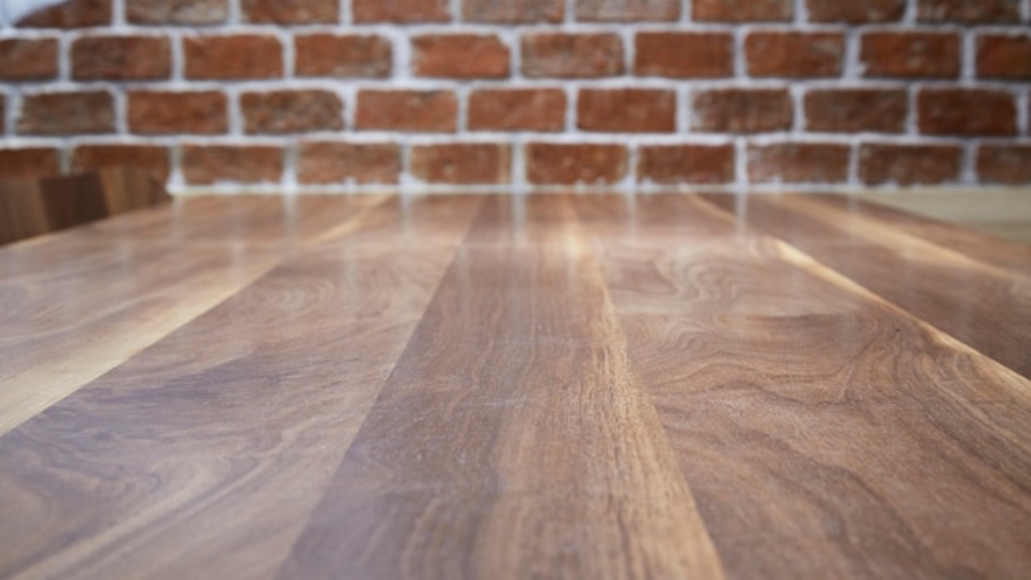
So how far away from us is the worn brick at (572, 55) in this picture (meters)? Relative to the camera, the worn brick at (572, 55) sits at a depth of 3.74 m.
Need depth of the red brick at (797, 163) from the camera. Measure in meters. Looking through the camera, the red brick at (797, 163) is about 3.78 m away.
Give me the depth of point (700, 126). Measure in meters. The z-distance from the camera to point (700, 126) is 3.77 m.
Please report the distance between the lens and point (837, 178). Measure in meters. The distance from the camera to point (837, 178) comes out to 3.79 m.
